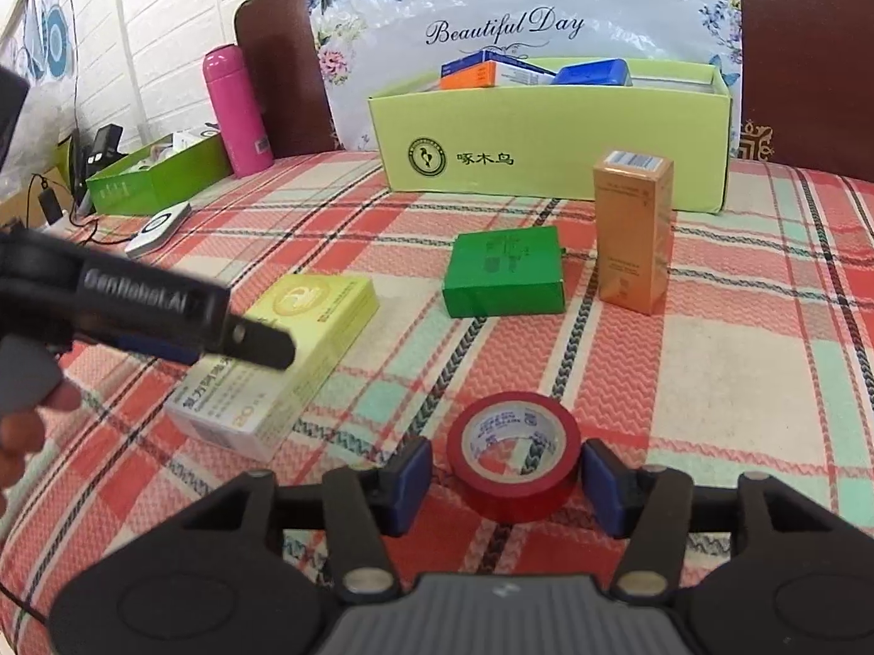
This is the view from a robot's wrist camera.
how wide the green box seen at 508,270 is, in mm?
58mm
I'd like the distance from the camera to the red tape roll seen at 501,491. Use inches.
4.8in
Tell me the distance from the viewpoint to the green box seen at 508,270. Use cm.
23.5cm
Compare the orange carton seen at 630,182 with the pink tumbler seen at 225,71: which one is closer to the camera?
the orange carton
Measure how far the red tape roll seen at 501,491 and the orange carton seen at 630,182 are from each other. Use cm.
13.3cm
